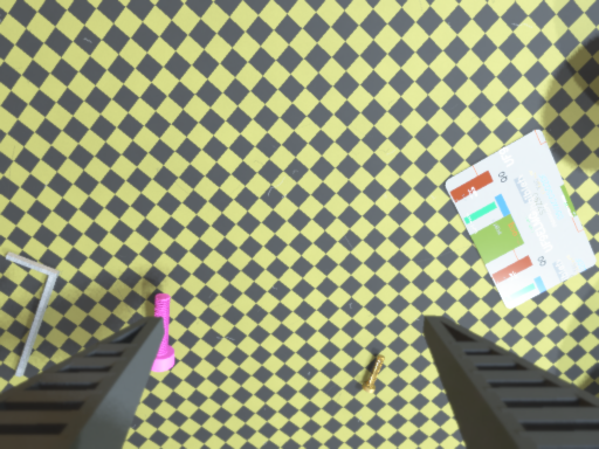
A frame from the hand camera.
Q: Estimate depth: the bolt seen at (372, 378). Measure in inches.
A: 10.4
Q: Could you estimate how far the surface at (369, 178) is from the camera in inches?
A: 9.2
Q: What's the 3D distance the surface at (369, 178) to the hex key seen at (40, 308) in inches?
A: 7.4
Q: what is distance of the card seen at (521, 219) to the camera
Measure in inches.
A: 9.6
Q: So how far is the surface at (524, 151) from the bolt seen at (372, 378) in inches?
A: 5.8
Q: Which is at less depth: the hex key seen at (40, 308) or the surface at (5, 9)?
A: surface at (5, 9)
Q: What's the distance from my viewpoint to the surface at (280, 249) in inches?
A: 9.6
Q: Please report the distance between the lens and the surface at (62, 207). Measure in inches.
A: 9.2
